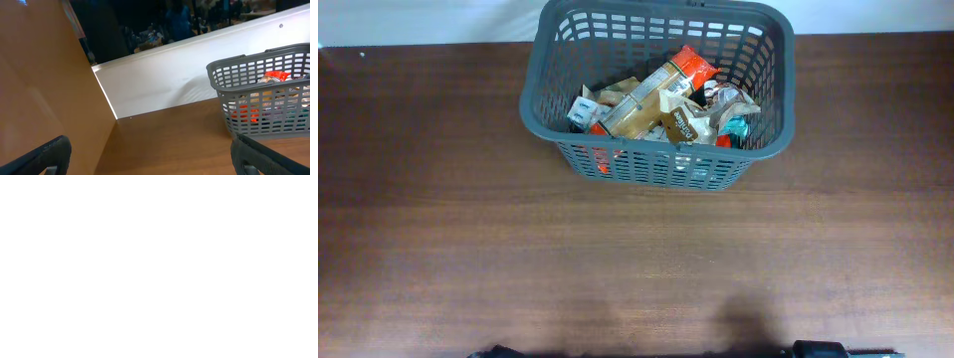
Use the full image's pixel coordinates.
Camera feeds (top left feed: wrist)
Estimate the distance between the camera and the white wall at (160,82).
Answer:
Approx. 96.1 cm
What's the as-the-crow-flies distance from the white wall at (160,82) to the surface at (282,38)?
Answer:
Approx. 69.5 cm
What's the camera depth reading for the surface at (120,120)?
Answer:
Approx. 106.2 cm
